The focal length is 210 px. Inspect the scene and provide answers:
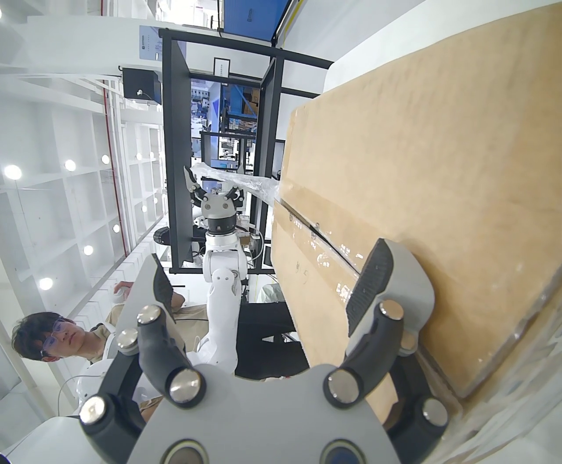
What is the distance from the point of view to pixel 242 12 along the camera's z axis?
2702 millimetres

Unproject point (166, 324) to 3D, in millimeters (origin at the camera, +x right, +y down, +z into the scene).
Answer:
(-39, 35, 75)

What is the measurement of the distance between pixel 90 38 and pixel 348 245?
405.6 cm

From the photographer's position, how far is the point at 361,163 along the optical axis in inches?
5.53

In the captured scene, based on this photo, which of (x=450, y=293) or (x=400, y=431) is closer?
(x=400, y=431)

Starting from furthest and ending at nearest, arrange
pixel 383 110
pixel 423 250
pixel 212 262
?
pixel 212 262 > pixel 383 110 > pixel 423 250

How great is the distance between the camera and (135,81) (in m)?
2.75

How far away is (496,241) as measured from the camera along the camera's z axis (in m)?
0.06

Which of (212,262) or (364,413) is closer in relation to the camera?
(364,413)

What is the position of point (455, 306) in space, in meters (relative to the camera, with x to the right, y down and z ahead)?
(0.067, 0.029, 0.076)

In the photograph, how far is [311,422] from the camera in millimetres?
48

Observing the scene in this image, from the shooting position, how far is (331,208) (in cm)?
17.7

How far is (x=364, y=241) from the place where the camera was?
5.29 inches

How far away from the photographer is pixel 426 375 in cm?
8.0

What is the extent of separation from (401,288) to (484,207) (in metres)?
0.04

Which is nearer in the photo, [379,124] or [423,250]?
[423,250]

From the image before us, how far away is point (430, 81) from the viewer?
0.287 feet

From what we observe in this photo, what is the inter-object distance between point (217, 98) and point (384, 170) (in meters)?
3.46

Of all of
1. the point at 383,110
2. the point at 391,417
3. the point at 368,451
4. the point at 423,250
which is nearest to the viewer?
the point at 368,451

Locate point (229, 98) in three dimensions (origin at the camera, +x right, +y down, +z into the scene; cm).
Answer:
(-66.6, -187.3, 299.6)

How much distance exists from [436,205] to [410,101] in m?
0.06

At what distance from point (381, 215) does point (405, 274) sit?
0.05m
